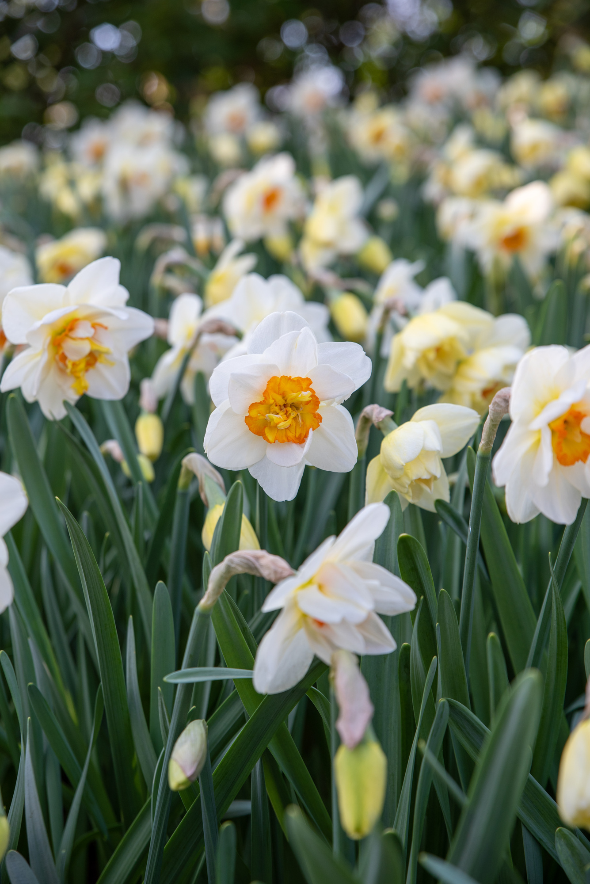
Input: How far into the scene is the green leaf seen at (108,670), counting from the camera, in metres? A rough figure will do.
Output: 0.50 m.
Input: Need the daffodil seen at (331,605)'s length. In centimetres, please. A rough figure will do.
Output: 9 cm.
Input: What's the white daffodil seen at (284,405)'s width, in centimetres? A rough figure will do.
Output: 8 cm.
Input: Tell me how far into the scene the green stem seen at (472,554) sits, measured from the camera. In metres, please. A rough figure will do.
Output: 0.47 m.
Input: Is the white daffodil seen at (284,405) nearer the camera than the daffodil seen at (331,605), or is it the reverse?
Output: The daffodil.
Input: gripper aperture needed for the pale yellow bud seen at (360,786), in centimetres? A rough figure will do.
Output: 2 cm.
